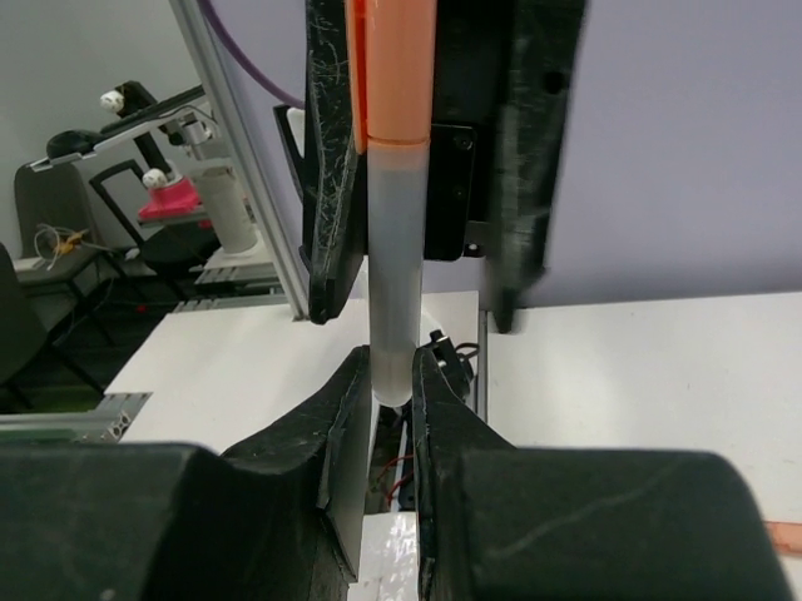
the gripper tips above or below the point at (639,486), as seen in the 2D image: Above.
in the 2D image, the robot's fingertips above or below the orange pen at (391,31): Below.
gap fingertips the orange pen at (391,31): 88 mm.
